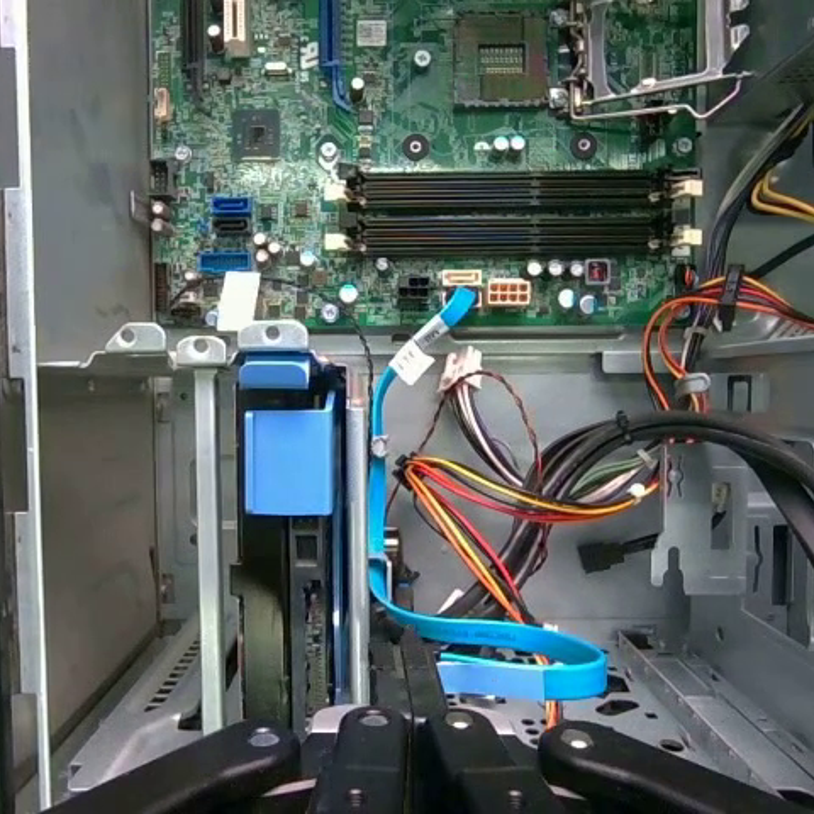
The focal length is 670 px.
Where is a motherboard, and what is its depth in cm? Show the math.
Pixel: (380, 156)
Edges: (151, 164), (696, 164)
Apparent size = 696 - 151 = 545 px
Physical size ≈ 24.1 cm
Distance = focal length * physical size / apparent size = 670 * 24.1 / 545 = 29.6 cm
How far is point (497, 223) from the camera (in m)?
0.294
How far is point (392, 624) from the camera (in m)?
0.222
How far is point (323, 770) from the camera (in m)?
0.095
